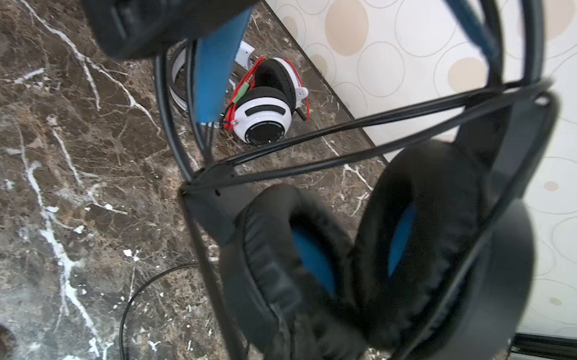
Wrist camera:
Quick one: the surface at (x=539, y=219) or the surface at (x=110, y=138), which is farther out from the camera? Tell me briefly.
The surface at (x=539, y=219) is the more distant one.
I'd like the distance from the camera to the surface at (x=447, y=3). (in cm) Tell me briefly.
9.5 cm or so.
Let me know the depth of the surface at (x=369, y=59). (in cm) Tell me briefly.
54.4 cm or so.
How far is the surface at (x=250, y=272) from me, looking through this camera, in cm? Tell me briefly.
Looks like 12.6 cm.
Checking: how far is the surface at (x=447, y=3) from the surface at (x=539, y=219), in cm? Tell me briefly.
It comes to 55.7 cm.
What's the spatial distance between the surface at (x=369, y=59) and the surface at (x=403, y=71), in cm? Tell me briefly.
Looks like 7.5 cm.
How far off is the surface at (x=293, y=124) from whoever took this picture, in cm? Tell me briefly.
It's 52.4 cm away.
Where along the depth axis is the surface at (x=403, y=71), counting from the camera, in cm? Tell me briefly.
Roughly 51.0 cm from the viewpoint.
